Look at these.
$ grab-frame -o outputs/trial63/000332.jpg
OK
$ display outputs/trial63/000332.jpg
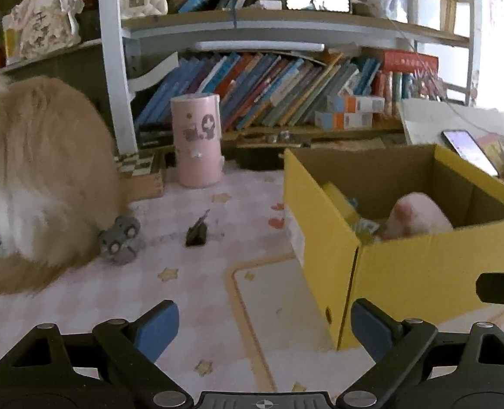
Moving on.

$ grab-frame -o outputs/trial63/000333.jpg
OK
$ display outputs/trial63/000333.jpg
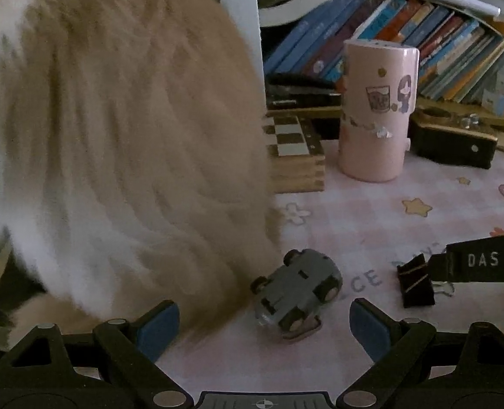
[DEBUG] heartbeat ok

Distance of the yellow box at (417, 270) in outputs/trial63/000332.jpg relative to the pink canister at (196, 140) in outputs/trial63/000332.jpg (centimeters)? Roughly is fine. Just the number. 43
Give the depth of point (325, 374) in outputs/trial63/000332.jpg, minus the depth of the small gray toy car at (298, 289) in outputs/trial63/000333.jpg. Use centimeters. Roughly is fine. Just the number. 4
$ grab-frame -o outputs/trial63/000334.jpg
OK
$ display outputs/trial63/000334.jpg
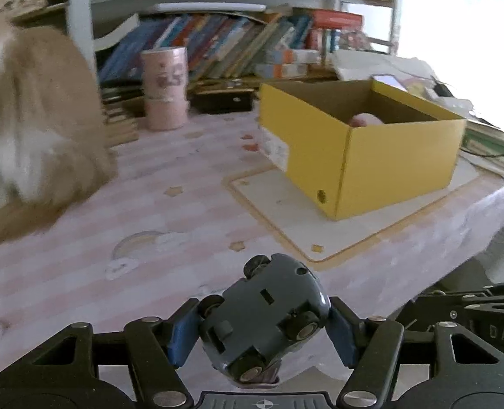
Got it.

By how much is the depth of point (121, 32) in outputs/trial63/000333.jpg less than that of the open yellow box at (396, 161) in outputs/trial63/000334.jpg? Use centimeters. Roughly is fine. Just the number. 21
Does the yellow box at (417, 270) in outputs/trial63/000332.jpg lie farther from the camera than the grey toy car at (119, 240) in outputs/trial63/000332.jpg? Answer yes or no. No
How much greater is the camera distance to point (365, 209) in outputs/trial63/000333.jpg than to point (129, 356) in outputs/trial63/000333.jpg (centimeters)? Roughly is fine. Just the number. 26
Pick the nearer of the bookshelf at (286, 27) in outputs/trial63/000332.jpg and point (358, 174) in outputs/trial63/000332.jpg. point (358, 174) in outputs/trial63/000332.jpg
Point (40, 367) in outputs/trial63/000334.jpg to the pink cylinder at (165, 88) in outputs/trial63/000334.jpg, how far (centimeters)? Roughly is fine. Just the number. 60
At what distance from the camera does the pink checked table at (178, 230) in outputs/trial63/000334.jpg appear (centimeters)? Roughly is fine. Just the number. 37
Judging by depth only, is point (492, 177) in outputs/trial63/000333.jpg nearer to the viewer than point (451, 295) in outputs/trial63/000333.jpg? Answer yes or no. No
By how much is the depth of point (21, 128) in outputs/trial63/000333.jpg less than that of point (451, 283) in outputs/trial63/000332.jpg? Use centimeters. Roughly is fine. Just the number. 10
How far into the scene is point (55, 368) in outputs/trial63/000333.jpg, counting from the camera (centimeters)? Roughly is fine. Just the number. 6
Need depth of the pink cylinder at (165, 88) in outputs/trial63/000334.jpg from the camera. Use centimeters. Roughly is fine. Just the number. 59
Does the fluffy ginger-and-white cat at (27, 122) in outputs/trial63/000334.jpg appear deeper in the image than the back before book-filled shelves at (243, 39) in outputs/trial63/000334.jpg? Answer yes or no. No
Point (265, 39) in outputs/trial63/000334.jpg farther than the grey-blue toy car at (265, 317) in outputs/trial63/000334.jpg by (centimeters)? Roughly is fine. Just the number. 73
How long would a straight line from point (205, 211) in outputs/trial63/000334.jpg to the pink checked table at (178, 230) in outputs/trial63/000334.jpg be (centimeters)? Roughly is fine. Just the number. 5
